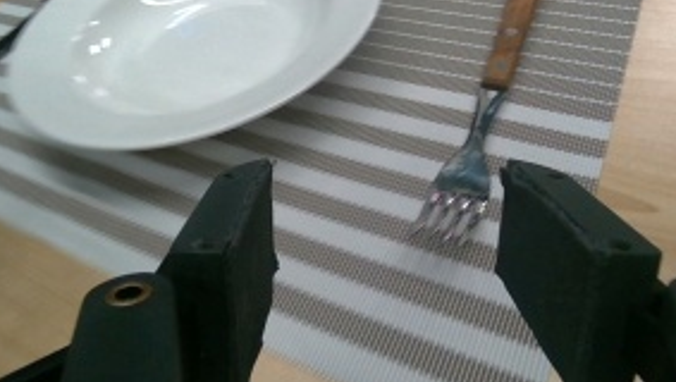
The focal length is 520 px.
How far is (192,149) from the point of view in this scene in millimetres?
268

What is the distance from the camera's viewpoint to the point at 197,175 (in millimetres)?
256

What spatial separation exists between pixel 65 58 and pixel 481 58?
23.2 centimetres

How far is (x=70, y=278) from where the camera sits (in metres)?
0.233

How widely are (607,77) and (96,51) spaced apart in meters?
0.285

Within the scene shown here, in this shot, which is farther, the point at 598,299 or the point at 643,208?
the point at 643,208

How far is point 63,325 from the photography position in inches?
8.59

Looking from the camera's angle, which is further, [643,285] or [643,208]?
[643,208]

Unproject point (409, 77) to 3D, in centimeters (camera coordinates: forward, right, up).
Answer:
(27.1, 3.8, 6.0)

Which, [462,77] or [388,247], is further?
[462,77]

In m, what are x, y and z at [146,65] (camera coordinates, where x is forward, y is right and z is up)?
(0.309, -0.114, 0.075)

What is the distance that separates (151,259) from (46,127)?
0.270 feet

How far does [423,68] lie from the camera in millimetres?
273

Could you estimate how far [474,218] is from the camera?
21.3 centimetres

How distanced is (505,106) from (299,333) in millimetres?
142

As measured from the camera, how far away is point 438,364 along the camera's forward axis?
18.3cm

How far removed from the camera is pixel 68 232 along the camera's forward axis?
24.9 cm
